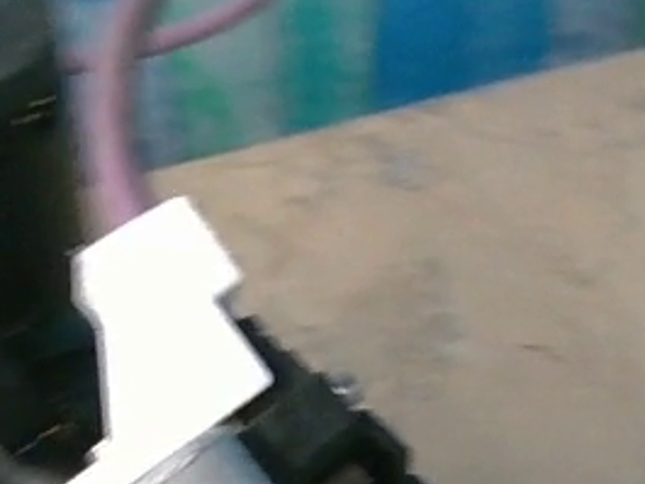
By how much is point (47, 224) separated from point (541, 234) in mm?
482

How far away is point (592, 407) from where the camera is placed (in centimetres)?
50.8

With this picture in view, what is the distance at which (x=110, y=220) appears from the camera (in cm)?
13.4

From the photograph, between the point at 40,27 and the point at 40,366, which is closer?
the point at 40,27

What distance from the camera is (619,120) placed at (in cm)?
71.4

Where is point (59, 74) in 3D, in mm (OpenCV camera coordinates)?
(-43, -27, 166)

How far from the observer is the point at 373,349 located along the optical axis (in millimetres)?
551

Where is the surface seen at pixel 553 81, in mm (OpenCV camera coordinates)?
(183, -126, 755)

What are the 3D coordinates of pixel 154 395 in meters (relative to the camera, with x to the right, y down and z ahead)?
(-0.021, 0.020, 0.124)

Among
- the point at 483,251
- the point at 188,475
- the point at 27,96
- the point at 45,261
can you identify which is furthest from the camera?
the point at 483,251

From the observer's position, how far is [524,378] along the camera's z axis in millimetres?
528

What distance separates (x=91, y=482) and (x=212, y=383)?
0.02 m

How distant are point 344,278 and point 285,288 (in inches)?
1.44

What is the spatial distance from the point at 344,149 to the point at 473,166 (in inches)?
3.70

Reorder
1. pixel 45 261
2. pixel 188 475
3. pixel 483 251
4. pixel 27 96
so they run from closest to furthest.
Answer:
pixel 188 475 < pixel 27 96 < pixel 45 261 < pixel 483 251

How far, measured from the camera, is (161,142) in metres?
0.76

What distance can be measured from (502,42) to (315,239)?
11.64 inches

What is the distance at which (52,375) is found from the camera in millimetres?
195

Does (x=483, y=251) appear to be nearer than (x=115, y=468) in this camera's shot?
No

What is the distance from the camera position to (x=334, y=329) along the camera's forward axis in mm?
565

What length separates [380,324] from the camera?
56.6 cm

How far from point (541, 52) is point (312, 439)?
76.0 cm

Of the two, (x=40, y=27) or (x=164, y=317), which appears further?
(x=40, y=27)
